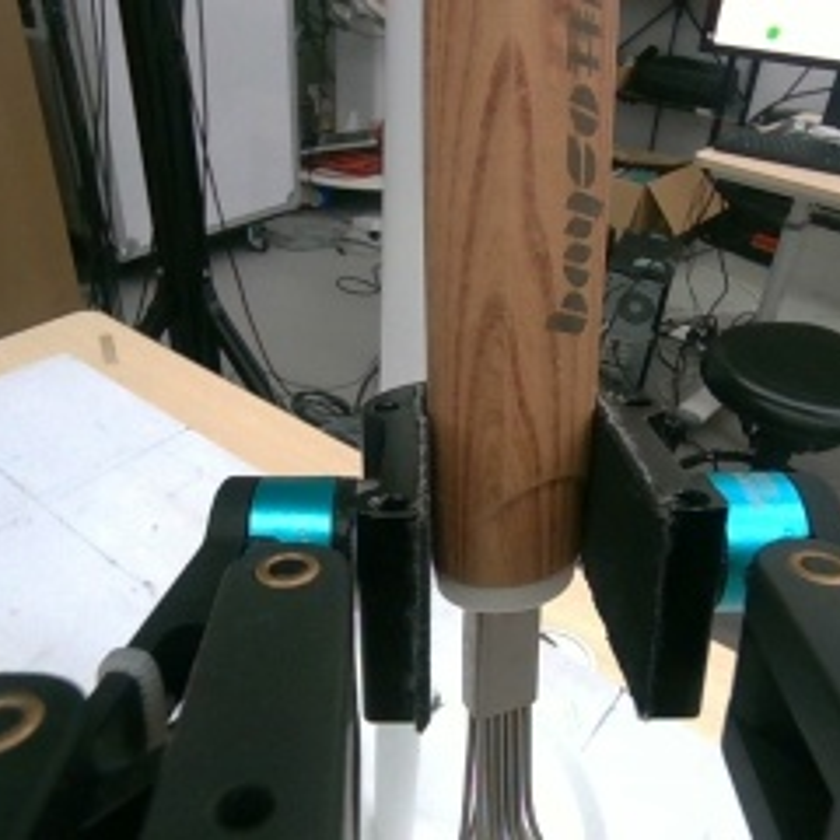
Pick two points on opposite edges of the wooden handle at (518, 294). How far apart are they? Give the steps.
Physical span ≈ 2.1 cm
Opposite edges: (428, 294), (600, 294)
Span in pixels = 600 - 428 = 172 px
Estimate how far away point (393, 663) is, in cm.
8.3
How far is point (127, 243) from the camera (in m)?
2.071
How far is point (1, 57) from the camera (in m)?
1.705
